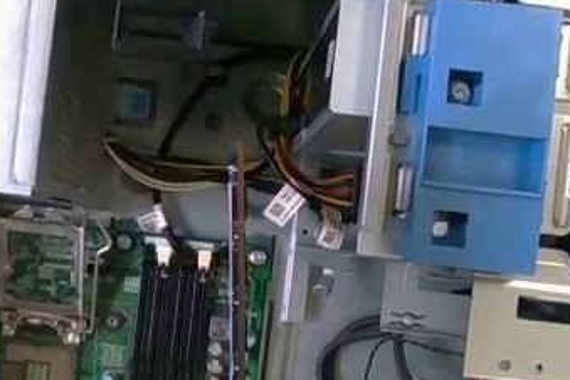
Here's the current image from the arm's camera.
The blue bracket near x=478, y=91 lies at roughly 20 cm from the camera.
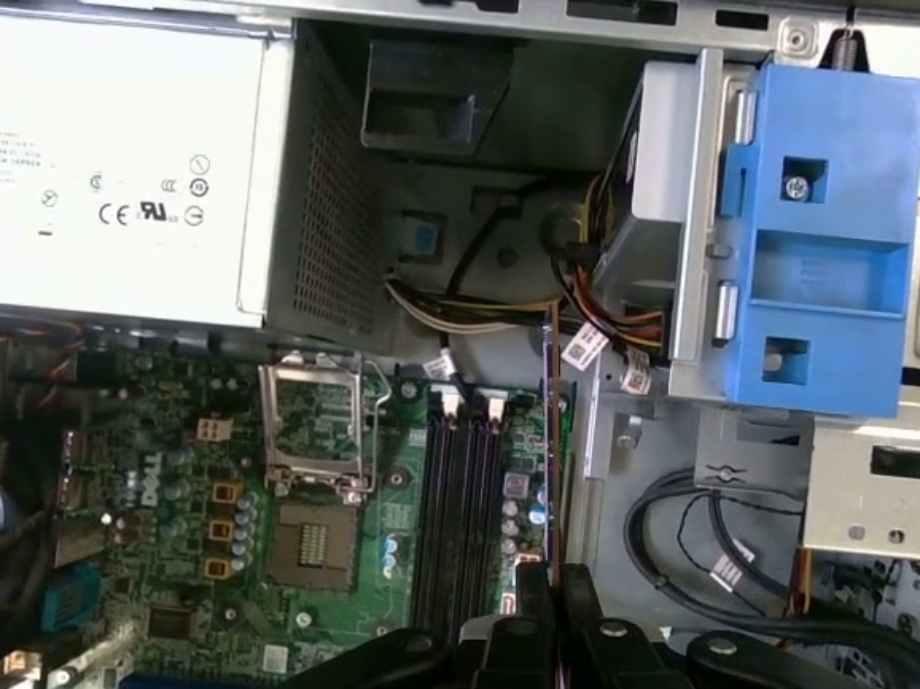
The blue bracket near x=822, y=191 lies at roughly 15 cm from the camera.
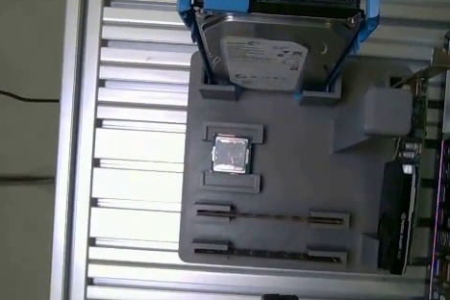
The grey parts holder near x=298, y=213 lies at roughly 37 cm from the camera.
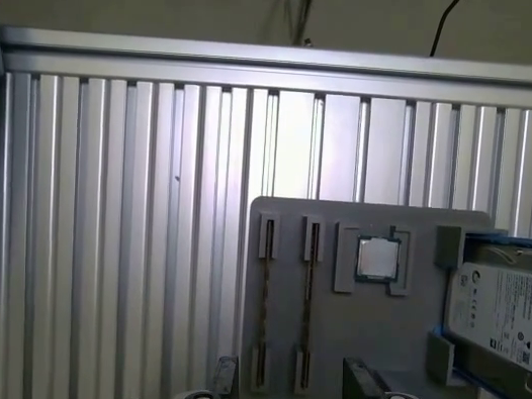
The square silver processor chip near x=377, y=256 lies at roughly 33 cm from the camera.
